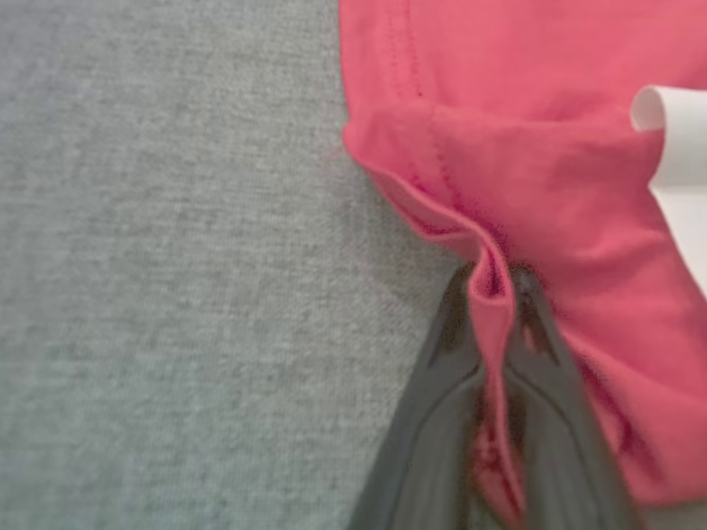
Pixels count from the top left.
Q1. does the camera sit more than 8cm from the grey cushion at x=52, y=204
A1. yes

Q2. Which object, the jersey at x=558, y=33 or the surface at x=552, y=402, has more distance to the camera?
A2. Probably the jersey at x=558, y=33.

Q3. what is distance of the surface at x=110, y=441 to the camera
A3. Somewhere near 8.6cm.

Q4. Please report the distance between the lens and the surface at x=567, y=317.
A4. Approximately 9.4cm.

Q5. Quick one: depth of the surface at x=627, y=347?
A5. 8.8cm.

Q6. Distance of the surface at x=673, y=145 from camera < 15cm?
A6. yes

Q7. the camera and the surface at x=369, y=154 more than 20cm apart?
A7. no

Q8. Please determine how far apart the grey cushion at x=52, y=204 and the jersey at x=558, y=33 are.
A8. Approximately 11.5cm.

